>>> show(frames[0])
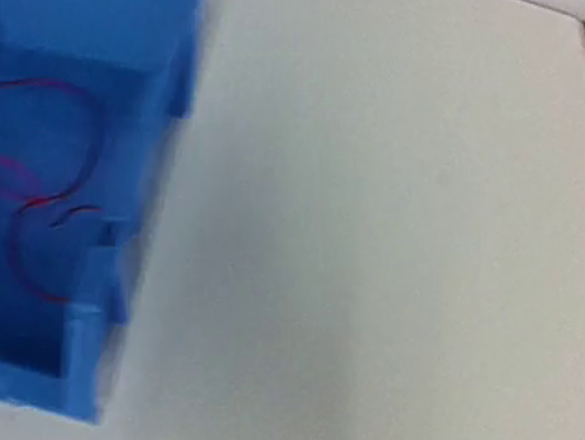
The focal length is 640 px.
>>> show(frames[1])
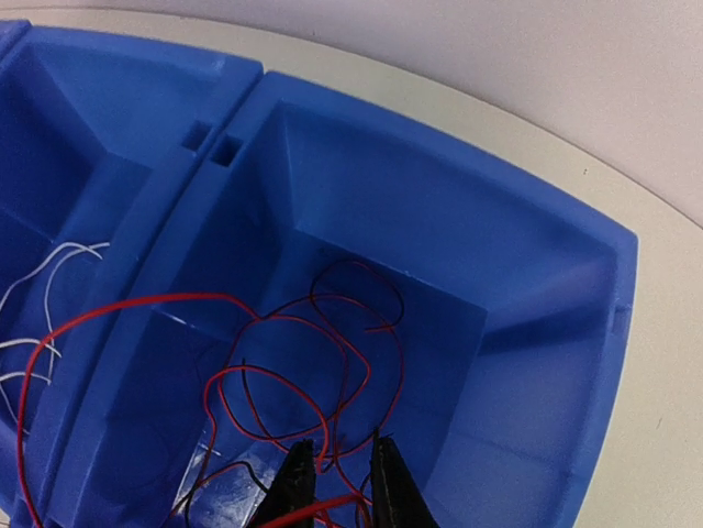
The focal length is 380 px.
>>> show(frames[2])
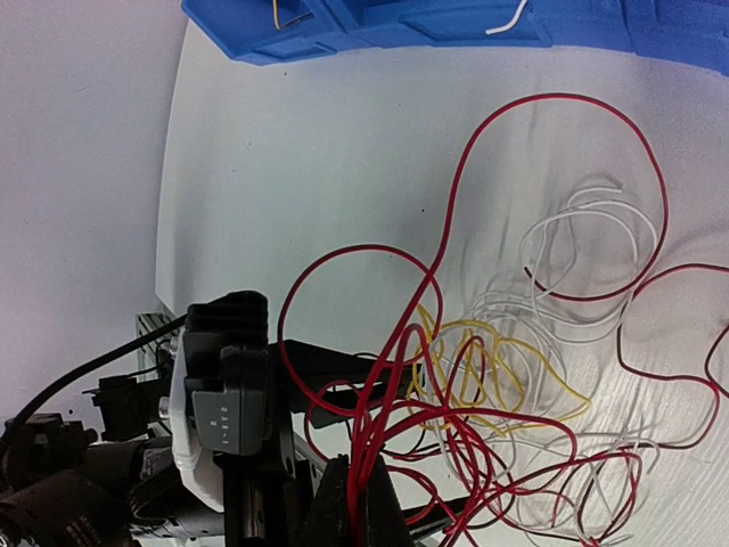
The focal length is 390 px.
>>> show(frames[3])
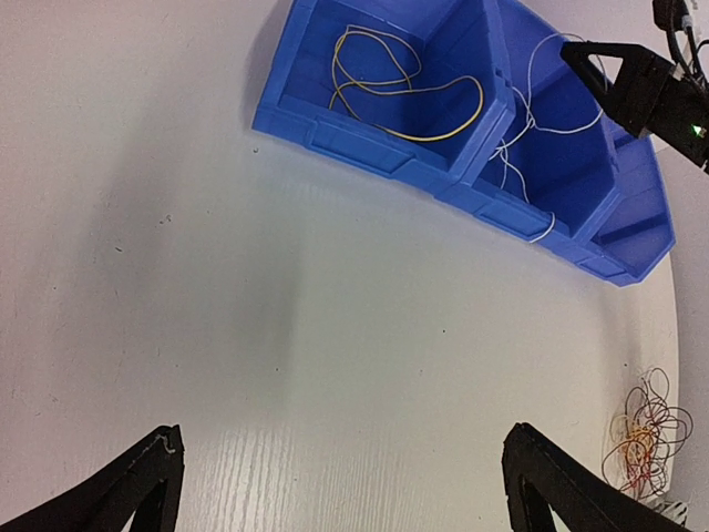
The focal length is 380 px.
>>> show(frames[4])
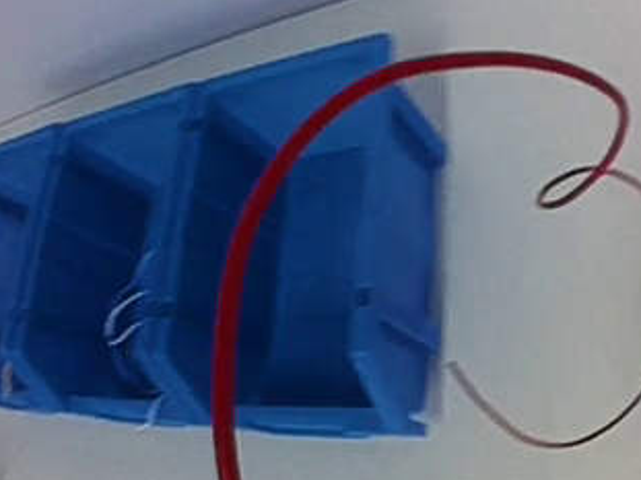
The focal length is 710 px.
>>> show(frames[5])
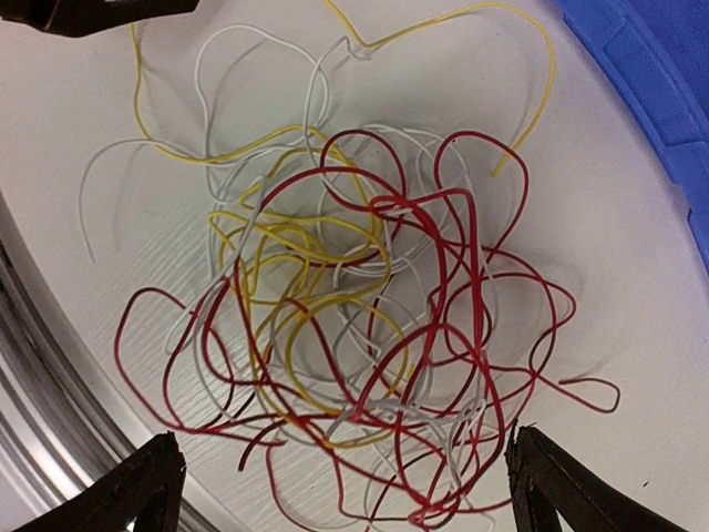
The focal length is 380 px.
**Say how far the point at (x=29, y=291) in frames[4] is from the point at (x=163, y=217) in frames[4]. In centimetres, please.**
14 cm

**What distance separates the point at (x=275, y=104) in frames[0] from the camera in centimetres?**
41 cm

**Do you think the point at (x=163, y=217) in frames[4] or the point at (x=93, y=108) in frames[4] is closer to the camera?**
the point at (x=163, y=217) in frames[4]

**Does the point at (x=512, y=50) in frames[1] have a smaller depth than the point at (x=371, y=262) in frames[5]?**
no

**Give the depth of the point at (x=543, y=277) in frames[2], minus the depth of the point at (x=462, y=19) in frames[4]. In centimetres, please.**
-36 cm

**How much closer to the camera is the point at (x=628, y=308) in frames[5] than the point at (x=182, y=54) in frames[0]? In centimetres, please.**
13 cm

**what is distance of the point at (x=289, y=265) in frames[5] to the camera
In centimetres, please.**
18 cm

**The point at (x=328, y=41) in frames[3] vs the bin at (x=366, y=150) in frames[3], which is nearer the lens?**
the bin at (x=366, y=150) in frames[3]

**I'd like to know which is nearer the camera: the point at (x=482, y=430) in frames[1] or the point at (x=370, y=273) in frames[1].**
the point at (x=482, y=430) in frames[1]

